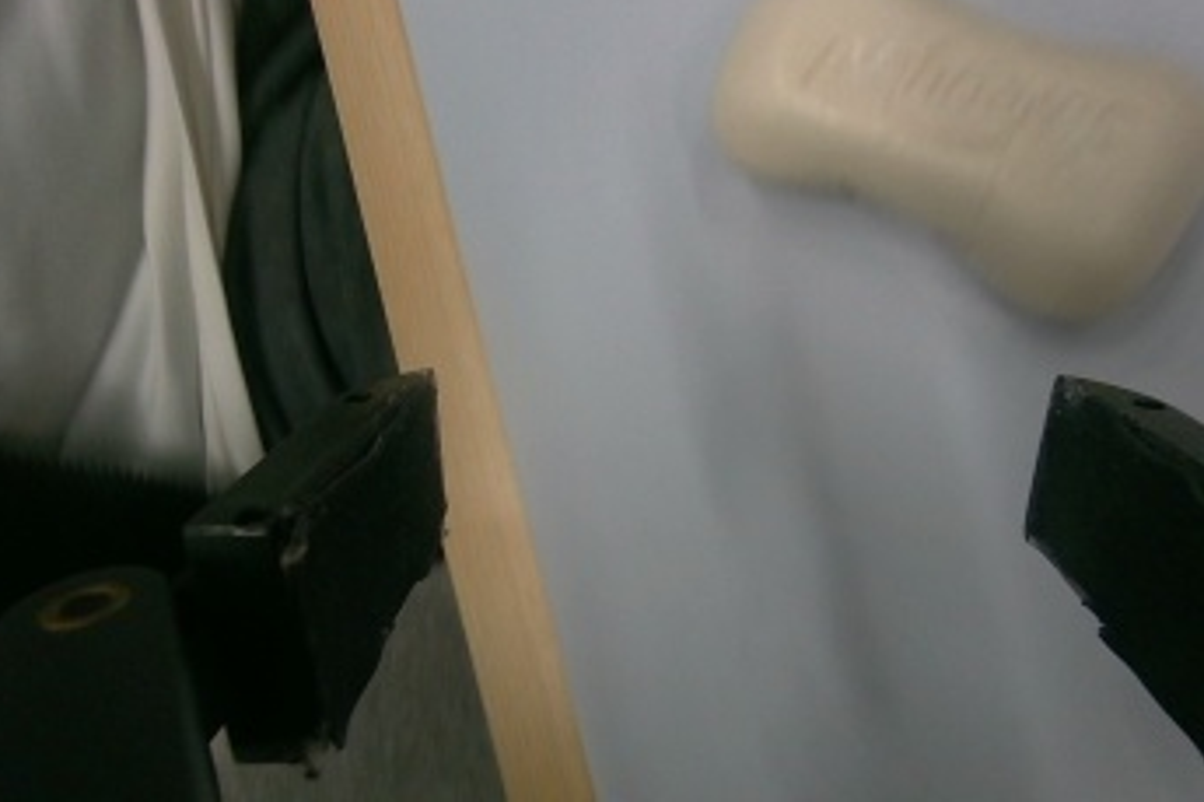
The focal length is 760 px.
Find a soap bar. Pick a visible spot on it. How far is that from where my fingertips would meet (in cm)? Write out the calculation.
Where the fingertips would meet: at (720, 425), depth ≈ 11.2 cm
Soap bar: at (974, 120), depth ≈ 13.9 cm
Ahead = object depth - fingertip depth = 13.9 - 11.2 = 2.7 cm
Right of the fingertips ≈ 4.9 cm
Down from the fingertips ≈ -5.4 cm
Distance = √(ahead² + right² + down²) = √(2.7² + 4.9² + (-5.4)²) = 7.8 cm
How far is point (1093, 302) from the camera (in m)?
0.145
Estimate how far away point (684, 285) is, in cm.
17.7
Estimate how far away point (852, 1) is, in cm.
14.5
